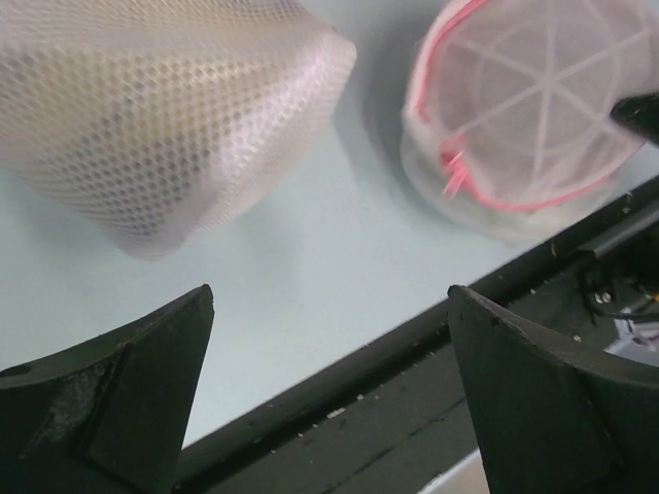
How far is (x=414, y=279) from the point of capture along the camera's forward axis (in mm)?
356

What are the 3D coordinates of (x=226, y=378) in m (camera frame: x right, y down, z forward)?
(-0.080, 0.095, 0.299)

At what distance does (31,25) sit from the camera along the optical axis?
0.12 m

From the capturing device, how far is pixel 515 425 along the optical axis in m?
0.10

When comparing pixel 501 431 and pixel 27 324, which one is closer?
pixel 501 431

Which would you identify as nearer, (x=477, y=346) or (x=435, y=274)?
(x=477, y=346)

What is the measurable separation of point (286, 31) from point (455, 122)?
0.15 meters

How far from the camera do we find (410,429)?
364mm

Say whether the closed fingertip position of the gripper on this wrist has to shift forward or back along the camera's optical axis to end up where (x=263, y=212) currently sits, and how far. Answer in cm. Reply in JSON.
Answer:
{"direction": "forward", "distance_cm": 14.9}

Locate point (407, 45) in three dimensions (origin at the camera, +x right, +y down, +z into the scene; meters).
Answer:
(0.062, -0.171, 0.334)

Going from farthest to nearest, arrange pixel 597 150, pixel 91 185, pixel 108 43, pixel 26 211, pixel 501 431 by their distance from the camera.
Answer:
1. pixel 597 150
2. pixel 26 211
3. pixel 91 185
4. pixel 108 43
5. pixel 501 431

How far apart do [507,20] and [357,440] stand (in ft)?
1.12

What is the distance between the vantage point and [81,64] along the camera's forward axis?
0.409ft

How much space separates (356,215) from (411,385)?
0.16 meters

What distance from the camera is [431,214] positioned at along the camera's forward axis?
1.172ft

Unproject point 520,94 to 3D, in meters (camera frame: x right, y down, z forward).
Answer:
(0.123, -0.103, 0.263)

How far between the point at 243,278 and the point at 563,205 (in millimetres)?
239

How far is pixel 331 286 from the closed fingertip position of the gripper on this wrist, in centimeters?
17.6

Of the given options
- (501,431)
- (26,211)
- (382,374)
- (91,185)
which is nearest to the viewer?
(501,431)

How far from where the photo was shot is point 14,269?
24.3cm

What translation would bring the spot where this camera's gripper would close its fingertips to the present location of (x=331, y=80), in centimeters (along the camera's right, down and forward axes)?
(0.1, -8.7, 1.6)

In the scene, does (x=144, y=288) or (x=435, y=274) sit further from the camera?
(x=435, y=274)

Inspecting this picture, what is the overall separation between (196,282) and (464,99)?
226 millimetres

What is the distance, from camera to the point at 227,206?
0.531ft

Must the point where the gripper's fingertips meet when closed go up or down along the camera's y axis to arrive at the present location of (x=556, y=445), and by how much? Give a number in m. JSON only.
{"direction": "down", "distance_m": 0.020}

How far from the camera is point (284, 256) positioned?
30.8 centimetres

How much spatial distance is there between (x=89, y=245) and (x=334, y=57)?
0.20 meters
